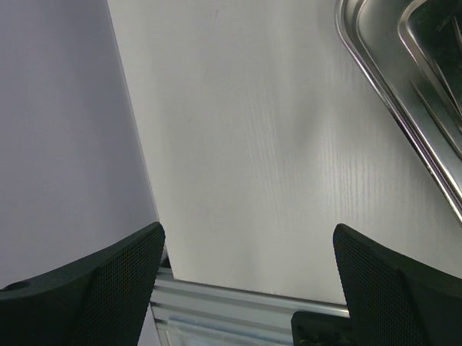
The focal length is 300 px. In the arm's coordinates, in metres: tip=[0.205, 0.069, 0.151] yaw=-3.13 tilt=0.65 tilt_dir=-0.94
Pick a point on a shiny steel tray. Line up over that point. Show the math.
Shiny steel tray: at (422, 51)
Spot straight below the gripper: (312, 161)
Error right in the picture ≈ 0.072 m
Error up in the picture ≈ 0.089 m
Picture right, in the arm's axes = (cos(yaw), sin(yaw)) = (cos(-3.13), sin(-3.13)) = (-1.000, -0.012)
Picture up, in the arm's axes = (-sin(yaw), cos(yaw)) = (0.012, -1.000)
Move = error right × picture right + error up × picture up = 0.072 × (-1.000, -0.012) + 0.089 × (0.012, -1.000) = (-0.071, -0.090) m
Goal = tip + move = (0.205, 0.069) + (-0.071, -0.090) = (0.134, -0.021) m
Length of the move = √((-0.071)² + (-0.090)²) = 0.115 m
Lined up already (within 0.02 m)? 0.115 ≥ 0.02, so no
